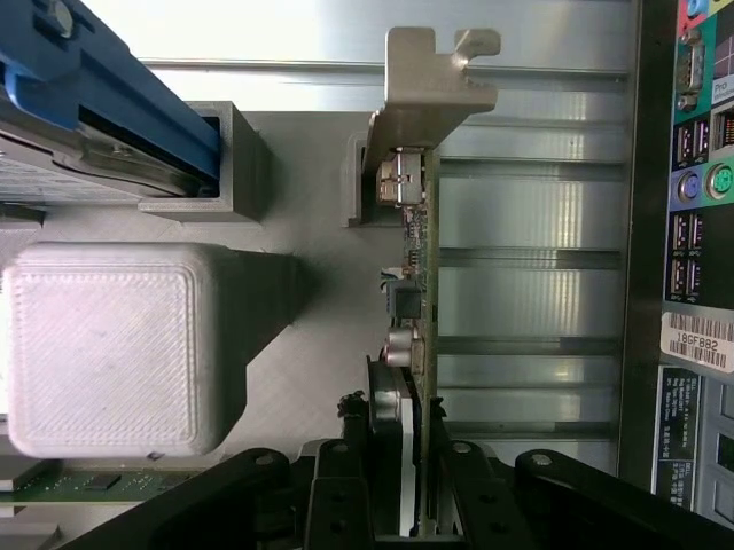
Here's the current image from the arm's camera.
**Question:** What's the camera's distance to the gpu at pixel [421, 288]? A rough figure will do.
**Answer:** 13 cm

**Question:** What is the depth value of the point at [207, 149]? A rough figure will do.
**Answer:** 14 cm

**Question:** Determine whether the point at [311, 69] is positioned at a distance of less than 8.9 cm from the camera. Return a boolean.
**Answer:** false

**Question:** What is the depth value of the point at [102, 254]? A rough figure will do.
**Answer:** 6 cm

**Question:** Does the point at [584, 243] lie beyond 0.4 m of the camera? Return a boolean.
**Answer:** false

